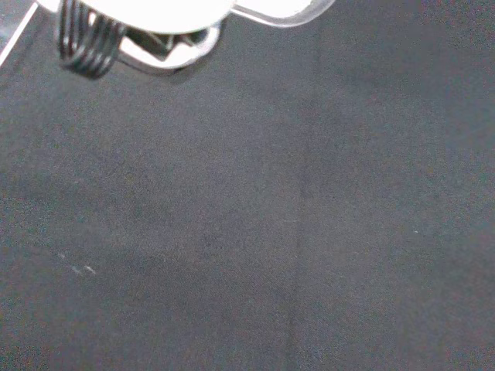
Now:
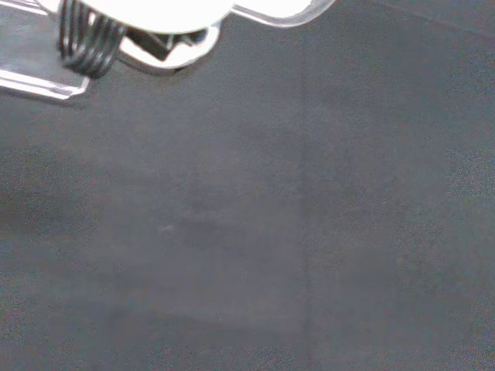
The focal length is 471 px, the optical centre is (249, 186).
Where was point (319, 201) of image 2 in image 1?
[320, 227]
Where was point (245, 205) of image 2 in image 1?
[213, 234]
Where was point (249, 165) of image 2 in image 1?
[225, 174]
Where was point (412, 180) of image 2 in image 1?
[455, 198]
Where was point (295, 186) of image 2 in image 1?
[287, 206]
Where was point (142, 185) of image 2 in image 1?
[66, 202]
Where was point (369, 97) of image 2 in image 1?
[400, 81]
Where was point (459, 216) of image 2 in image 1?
out of view
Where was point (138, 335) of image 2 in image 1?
out of view
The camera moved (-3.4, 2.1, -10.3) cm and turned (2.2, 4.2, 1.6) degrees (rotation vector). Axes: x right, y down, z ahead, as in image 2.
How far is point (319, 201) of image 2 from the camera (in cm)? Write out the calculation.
Match in image 1: (320, 227)
Lens distortion: small
Corrected for the turn = (320, 227) rotated by (-2.2, -4.2, -1.6) degrees = (287, 243)
Disparity in y = 243 - 201 = 42 px
Pixels from centre = 243 - 186 = 57 px
Depth = (focal length * move down - pixels from centre * move ahead) / disparity = (471 * 2.1 - 57 * (-10.3)) / 42 = (989.1 - (-587.1)) / 42 = 1576.2 / 42 = 37.5 cm
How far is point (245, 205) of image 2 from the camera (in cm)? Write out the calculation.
Match in image 1: (213, 234)
Lens distortion: small
Corrected for the turn = (213, 234) rotated by (-2.2, -4.2, -1.6) degrees = (179, 254)
Disparity in x = 179 - 245 = -66 px
Pixels from centre = 179 - 249 = -70 px
Depth = (focal length * move right - pixels from centre * move ahead) / disparity = (471 * (-3.4) - (-70) * (-10.3)) / (-66) = (-1601.4 - 721) / (-66) = -2322.4 / (-66) = 35.2 cm
